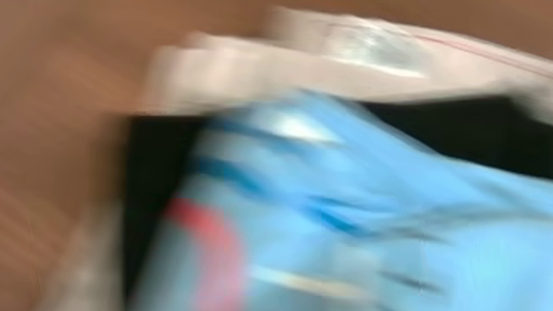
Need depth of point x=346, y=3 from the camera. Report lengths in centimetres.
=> The camera is 35.1 cm from point x=346, y=3.
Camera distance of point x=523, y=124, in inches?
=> Maybe 8.8 in.
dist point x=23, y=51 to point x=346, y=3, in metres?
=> Around 0.217 m.
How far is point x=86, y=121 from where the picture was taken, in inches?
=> I'd say 13.0 in.
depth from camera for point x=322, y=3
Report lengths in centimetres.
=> It's 35.1 cm away.
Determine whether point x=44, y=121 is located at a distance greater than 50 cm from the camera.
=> no
